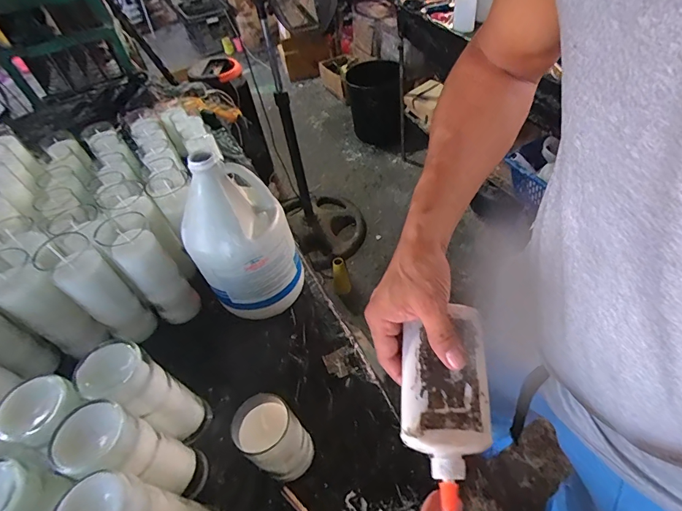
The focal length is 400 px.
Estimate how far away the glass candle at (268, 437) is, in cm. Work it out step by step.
Endpoints: (242, 403), (303, 474)
Actual span: about 11.7 cm
Apparent span = sqrt((303 - 242)^2 + (474 - 403)^2) = 94 px
Distance from the camera = focal length * actual span / apparent span = 400 * 11.7 / 94 = 49.8 cm
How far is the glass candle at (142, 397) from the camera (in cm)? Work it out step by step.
Endpoints: (82, 360), (208, 416)
Actual span: about 17.5 cm
Apparent span = sqrt((208 - 82)^2 + (416 - 360)^2) = 138 px
Distance from the camera = focal length * actual span / apparent span = 400 * 17.5 / 138 = 50.7 cm
